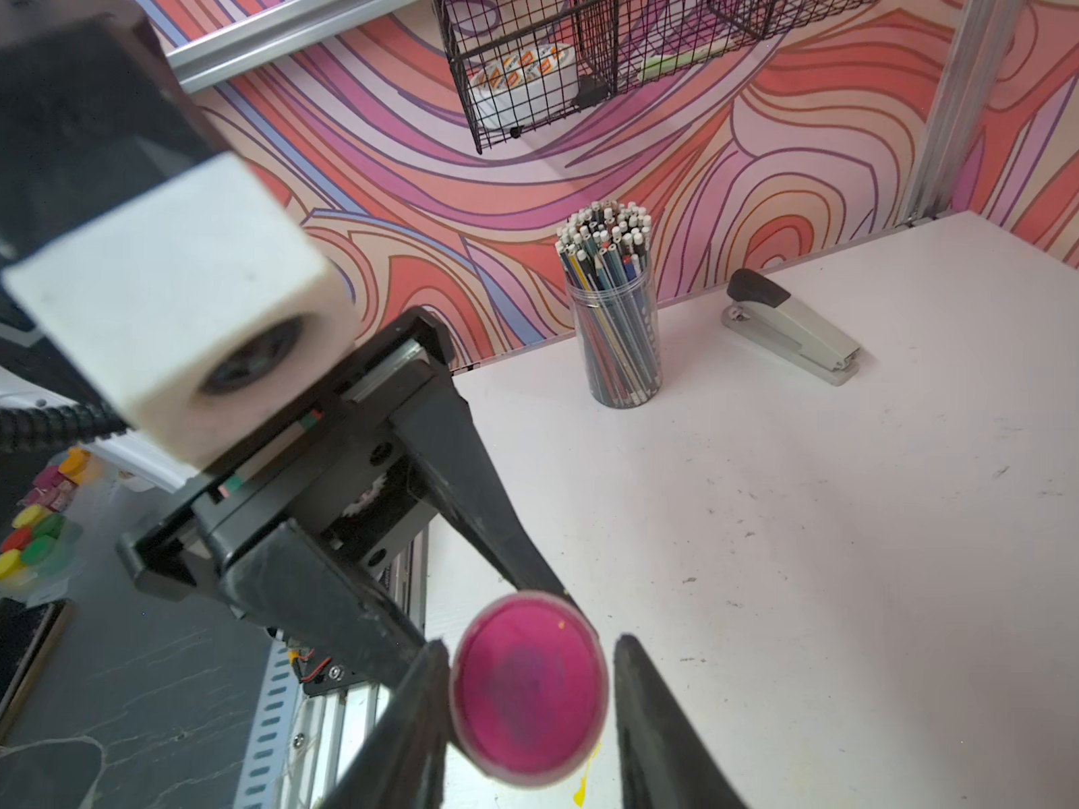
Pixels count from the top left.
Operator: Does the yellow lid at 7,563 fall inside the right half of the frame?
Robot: no
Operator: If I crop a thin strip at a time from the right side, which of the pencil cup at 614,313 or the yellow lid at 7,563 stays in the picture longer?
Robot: the yellow lid
